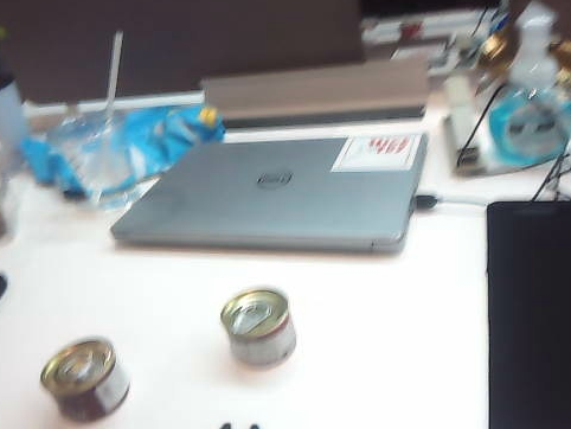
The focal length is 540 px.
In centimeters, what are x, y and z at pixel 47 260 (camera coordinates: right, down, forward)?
(-26.9, 5.2, 61.4)

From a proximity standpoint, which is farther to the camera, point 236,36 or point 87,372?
point 236,36

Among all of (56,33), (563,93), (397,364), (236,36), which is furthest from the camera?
(56,33)

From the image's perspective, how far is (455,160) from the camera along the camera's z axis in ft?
1.999

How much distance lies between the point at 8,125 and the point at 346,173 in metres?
0.569

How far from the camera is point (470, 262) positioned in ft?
1.530

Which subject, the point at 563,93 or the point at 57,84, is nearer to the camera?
the point at 563,93

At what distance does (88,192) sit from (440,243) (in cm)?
43.9

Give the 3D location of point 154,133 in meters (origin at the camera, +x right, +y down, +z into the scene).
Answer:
(-0.190, -0.117, 0.791)

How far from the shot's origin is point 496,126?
0.586 meters

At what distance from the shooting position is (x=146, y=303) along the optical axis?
50.8 cm

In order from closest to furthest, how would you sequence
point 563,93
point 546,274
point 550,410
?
point 550,410 → point 546,274 → point 563,93

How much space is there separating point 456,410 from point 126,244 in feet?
1.321

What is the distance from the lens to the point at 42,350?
0.481 m

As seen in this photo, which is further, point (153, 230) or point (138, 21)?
point (138, 21)

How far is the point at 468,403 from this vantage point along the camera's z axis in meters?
0.348

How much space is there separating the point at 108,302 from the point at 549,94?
0.486m

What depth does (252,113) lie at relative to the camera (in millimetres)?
906

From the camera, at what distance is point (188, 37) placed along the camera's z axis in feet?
3.034

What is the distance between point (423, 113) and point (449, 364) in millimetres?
461

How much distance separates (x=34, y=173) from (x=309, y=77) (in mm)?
439

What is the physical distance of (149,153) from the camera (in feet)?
2.545

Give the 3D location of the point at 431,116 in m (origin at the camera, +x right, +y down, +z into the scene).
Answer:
(0.200, -0.133, 0.742)
